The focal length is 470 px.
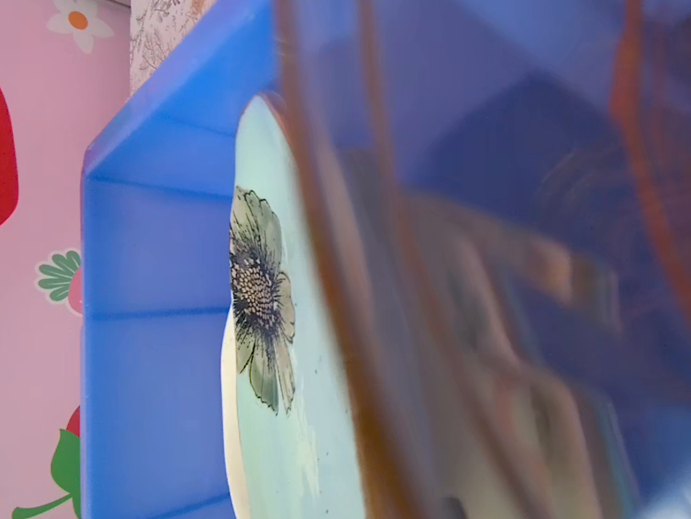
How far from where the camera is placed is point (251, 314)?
0.221m

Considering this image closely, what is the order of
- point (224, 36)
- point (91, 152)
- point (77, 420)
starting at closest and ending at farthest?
point (224, 36) < point (91, 152) < point (77, 420)

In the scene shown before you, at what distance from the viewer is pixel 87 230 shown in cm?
24.5

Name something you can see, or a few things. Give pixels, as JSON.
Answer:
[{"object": "pale green flower plate", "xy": [287, 385]}]

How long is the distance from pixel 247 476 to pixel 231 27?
6.99 inches

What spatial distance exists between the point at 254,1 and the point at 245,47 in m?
0.017

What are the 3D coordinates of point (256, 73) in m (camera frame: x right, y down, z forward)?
(-0.024, -0.049, 0.139)

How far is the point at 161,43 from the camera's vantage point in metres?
0.479

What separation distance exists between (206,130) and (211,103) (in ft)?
0.082

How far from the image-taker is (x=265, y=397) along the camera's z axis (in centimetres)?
17.6

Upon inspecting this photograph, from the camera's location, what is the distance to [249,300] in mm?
225

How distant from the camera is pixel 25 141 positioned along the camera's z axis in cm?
56.5

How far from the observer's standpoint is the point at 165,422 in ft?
0.831

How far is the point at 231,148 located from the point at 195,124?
2.4 cm

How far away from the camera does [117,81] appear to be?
24.44 inches

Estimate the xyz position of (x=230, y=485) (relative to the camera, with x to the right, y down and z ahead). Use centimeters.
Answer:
(-5.7, 10.8, 24.7)

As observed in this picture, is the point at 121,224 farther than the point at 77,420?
No

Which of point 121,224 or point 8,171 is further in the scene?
point 8,171
